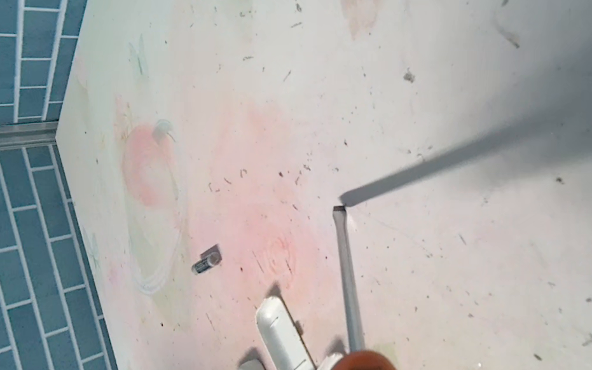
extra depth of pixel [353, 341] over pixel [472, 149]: 6.8cm
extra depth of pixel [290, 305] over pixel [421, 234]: 10.0cm
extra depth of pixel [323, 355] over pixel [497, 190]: 10.9cm
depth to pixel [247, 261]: 30.9cm
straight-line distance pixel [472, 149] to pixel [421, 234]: 4.1cm
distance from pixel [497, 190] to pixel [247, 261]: 20.4cm
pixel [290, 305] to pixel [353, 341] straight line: 6.5cm
